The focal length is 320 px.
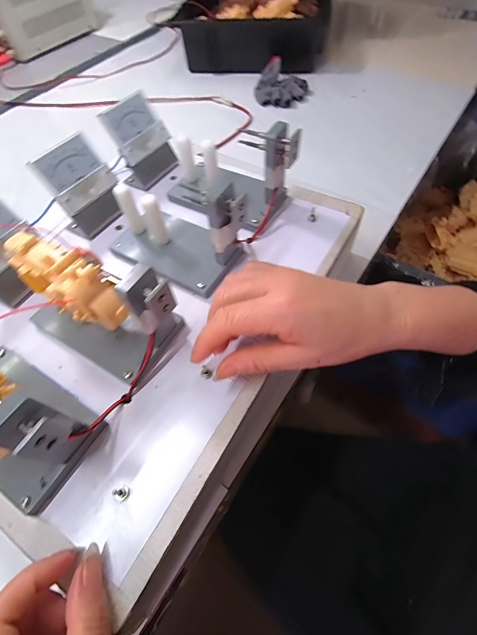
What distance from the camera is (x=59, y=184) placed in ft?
1.002

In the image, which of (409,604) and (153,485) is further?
(409,604)

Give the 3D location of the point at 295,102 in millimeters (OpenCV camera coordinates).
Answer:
(110, -416, 611)

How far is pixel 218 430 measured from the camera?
8.97 inches

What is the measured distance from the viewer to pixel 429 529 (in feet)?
1.240

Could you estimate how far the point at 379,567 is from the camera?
35.2 centimetres

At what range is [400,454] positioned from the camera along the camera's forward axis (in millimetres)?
453

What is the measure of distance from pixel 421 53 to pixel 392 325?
0.916 metres

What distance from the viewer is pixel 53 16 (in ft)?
2.648

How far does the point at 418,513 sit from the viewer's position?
0.394 m

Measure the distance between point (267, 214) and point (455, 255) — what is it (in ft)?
1.575

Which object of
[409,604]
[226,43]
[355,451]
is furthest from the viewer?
[226,43]

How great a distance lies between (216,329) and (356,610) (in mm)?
337

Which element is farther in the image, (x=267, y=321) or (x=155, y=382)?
(x=155, y=382)

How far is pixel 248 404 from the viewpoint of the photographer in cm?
23.6

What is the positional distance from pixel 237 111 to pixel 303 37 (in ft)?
0.713

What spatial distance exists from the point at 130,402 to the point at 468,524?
41.6 centimetres

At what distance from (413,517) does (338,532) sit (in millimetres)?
96

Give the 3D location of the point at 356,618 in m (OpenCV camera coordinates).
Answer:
(0.118, 0.301, 0.314)

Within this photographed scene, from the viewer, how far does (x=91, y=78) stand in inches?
27.92

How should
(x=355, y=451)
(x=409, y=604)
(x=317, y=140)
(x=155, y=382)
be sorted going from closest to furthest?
1. (x=155, y=382)
2. (x=409, y=604)
3. (x=355, y=451)
4. (x=317, y=140)

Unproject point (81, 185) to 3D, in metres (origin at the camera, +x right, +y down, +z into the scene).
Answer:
(-0.159, -0.134, 0.320)

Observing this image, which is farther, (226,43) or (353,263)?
(226,43)
